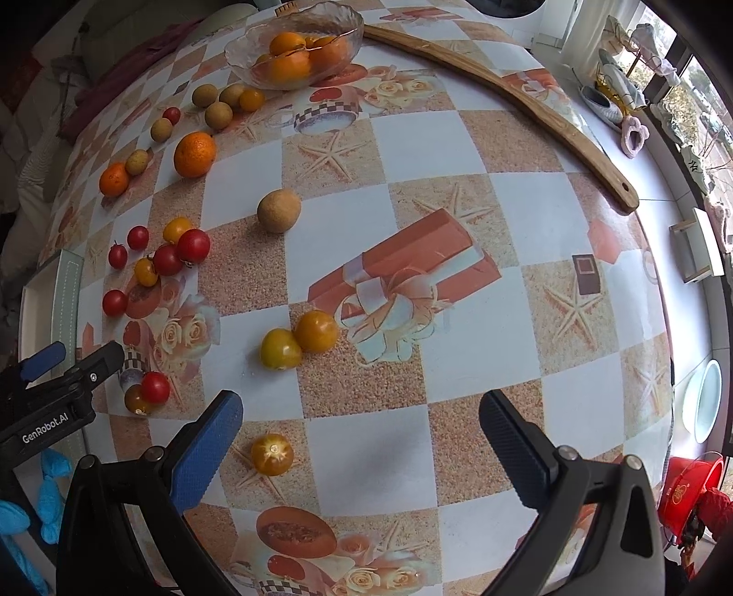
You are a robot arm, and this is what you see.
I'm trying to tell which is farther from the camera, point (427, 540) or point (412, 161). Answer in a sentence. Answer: I think point (412, 161).
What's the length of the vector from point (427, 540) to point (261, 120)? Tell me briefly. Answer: Around 32 centimeters, point to point.
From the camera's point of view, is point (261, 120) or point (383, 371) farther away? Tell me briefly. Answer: Looks like point (261, 120).
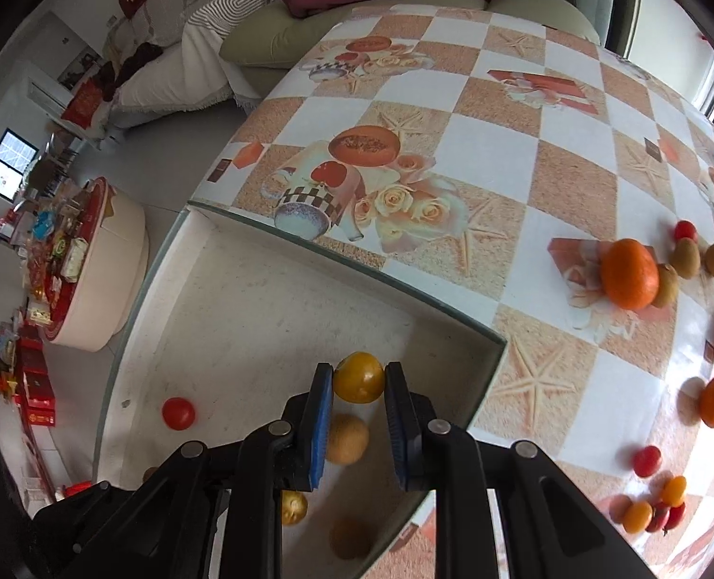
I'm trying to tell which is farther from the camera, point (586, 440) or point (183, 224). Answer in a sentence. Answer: I think point (183, 224).
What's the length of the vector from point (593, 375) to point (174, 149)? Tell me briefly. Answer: Around 184 centimeters, point to point.
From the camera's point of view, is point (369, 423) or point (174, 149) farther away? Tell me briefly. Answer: Looks like point (174, 149).
